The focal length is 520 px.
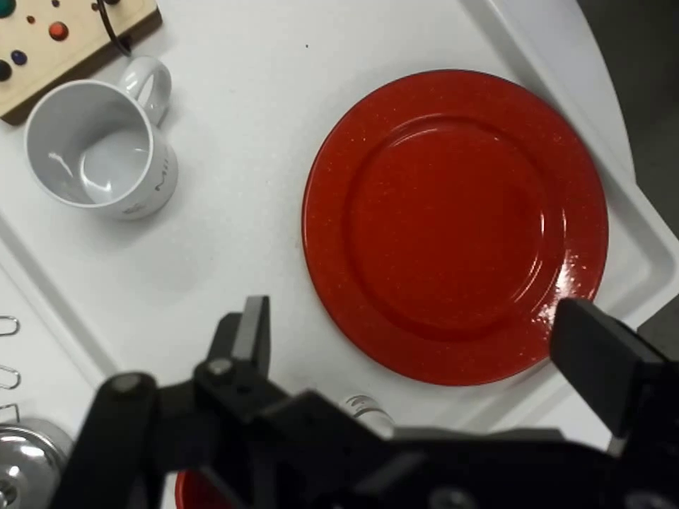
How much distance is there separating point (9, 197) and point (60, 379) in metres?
0.154

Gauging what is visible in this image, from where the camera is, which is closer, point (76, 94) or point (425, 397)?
point (76, 94)

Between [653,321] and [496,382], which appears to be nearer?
[496,382]

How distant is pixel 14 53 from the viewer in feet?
1.257

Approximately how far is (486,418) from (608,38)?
1.255 metres

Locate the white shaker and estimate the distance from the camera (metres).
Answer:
(369, 410), 0.397 metres

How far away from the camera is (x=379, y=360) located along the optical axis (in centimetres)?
42.0

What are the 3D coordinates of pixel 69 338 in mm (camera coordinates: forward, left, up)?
(395, 211, -66)

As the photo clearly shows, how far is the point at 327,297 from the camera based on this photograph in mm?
418

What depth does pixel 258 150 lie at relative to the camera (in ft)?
1.452

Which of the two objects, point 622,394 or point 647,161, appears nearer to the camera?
point 622,394

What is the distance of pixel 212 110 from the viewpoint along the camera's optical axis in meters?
0.439

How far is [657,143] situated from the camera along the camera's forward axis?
134.7 cm

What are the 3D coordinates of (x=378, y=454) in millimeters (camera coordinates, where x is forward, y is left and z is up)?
(85, -6, -33)

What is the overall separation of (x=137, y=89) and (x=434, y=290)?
0.281 metres

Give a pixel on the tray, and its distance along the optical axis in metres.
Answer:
[240,155], 0.440 metres

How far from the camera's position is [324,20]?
45.6 cm

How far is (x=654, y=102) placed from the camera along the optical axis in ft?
4.438

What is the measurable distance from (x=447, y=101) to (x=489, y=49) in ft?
0.239
